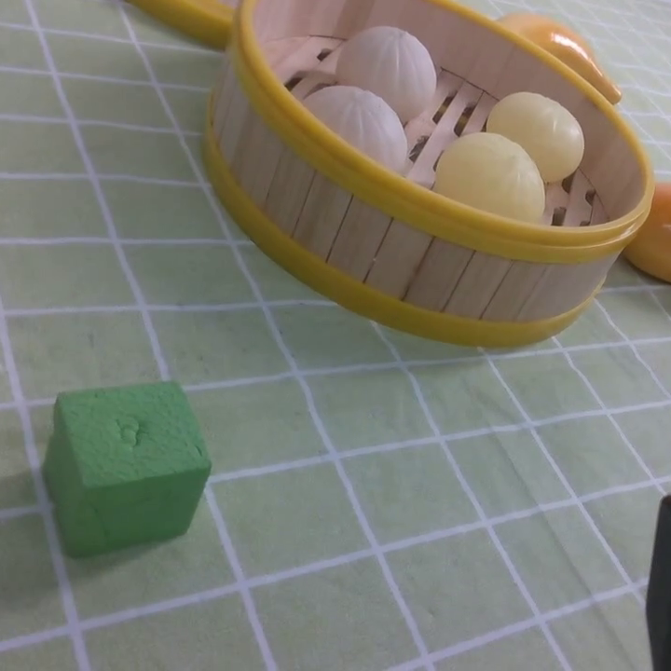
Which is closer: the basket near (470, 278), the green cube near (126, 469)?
the green cube
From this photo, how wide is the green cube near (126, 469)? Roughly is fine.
5 cm
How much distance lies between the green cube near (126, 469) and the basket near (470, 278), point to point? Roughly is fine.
17 cm
